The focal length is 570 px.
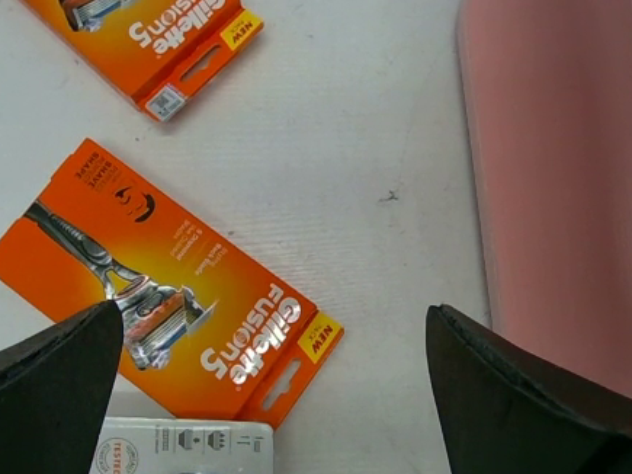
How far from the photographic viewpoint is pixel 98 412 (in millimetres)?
130

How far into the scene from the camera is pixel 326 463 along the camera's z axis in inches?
13.39

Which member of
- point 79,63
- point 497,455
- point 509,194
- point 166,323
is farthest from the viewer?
point 79,63

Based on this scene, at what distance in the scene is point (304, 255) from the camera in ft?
1.192

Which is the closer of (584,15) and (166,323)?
(166,323)

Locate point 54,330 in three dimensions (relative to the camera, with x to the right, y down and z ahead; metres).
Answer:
(-0.055, 0.020, 0.117)

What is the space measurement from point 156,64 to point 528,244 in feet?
0.836

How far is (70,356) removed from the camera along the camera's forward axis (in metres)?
0.113

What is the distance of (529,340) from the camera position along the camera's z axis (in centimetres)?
33.6

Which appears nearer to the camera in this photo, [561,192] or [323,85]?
[561,192]

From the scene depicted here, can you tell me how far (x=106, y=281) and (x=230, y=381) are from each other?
93mm

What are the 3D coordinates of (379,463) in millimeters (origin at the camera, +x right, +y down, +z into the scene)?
(38, 136, 343)

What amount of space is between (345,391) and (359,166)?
0.473 ft

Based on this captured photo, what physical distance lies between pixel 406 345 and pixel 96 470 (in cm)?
19.3

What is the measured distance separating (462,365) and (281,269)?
0.247 meters

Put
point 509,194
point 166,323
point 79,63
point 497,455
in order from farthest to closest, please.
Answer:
point 79,63 → point 509,194 → point 166,323 → point 497,455

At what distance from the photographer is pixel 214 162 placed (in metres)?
0.371

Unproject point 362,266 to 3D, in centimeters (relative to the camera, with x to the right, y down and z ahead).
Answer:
(2.9, 1.9, 36.5)

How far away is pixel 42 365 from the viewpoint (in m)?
0.100

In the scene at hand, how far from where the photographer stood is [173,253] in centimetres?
33.4

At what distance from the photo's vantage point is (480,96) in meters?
0.367

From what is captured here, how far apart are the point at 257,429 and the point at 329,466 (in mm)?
60

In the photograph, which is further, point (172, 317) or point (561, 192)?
point (561, 192)
